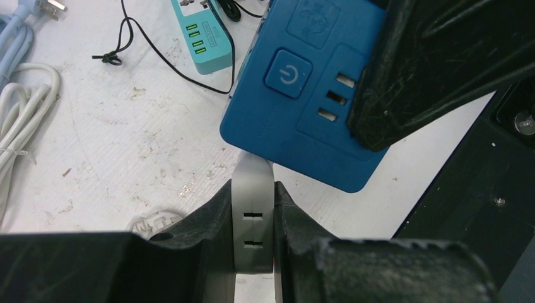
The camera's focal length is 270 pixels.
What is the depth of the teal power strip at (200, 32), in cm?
31.4
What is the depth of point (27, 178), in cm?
31.4
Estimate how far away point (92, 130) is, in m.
0.325
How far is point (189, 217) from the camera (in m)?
0.091
